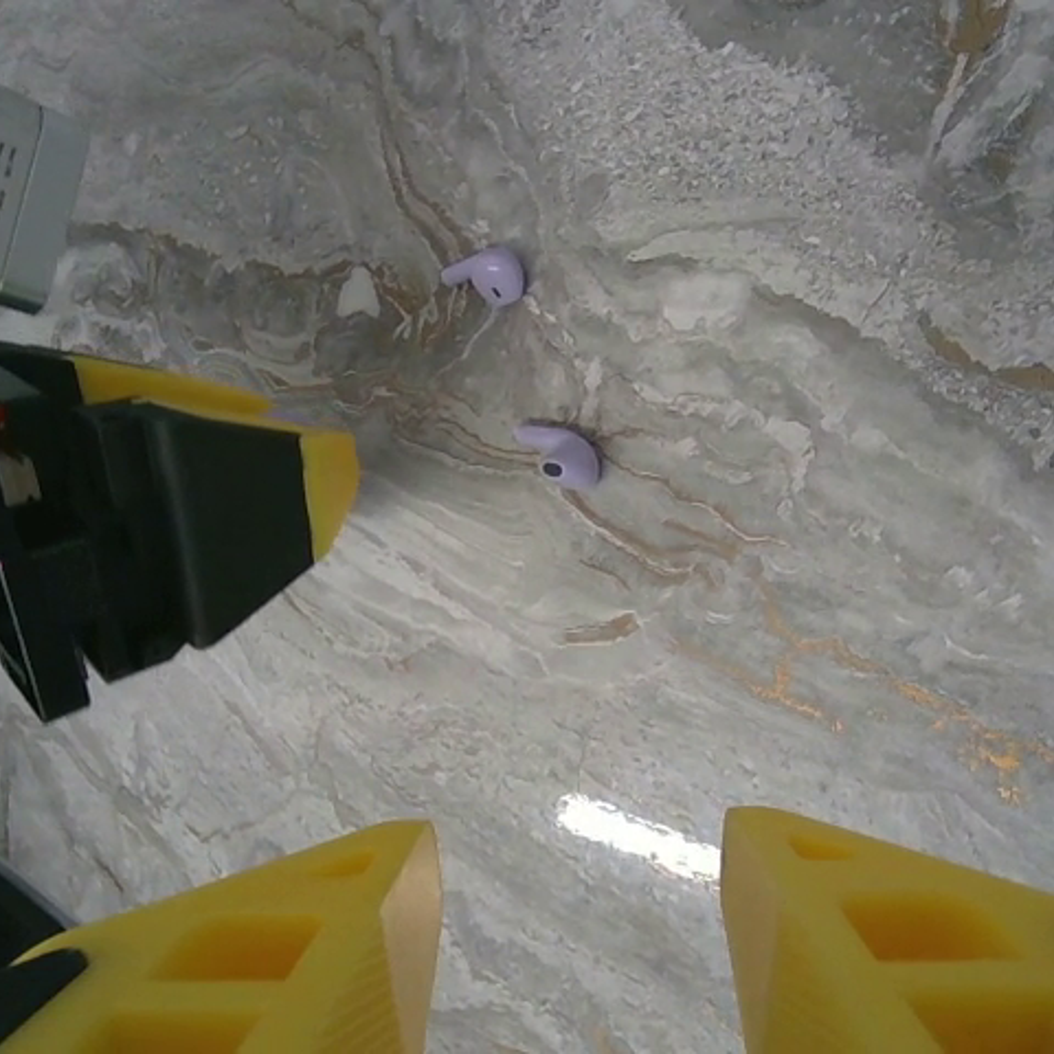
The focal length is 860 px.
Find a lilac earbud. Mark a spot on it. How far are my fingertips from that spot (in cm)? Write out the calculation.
Where the fingertips would meet: at (579, 852), depth ~ 9.3 cm
Lilac earbud: at (495, 273), depth ~ 24.8 cm
Forward = object depth - fingertip depth = 24.8 - 9.3 = 15.5 cm
Right of the fingertips ~ -2.3 cm
Down from the fingertips ~ -10.9 cm
Total distance = sqrt(forward**2 + right**2 + down**2) = sqrt(15.5**2 + (-2.3)**2 + (-10.9)**2) = 19.1 cm
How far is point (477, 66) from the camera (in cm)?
26.7
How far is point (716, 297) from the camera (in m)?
0.220
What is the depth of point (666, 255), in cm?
22.8
